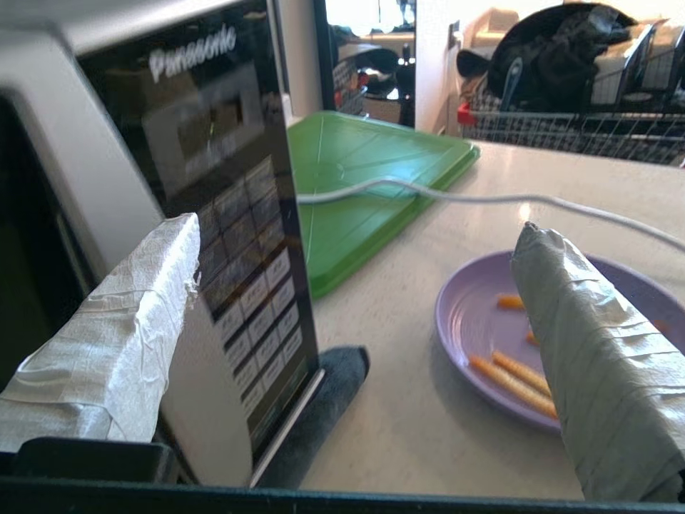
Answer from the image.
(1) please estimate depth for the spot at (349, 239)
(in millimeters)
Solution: 503 mm
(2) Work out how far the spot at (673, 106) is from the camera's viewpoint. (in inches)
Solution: 39.3 in
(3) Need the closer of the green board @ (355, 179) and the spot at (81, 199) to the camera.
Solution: the spot at (81, 199)
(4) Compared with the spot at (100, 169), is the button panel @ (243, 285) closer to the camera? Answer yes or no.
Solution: no
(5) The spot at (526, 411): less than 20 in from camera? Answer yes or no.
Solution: yes
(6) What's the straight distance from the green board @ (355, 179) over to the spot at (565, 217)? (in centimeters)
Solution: 25.4 cm
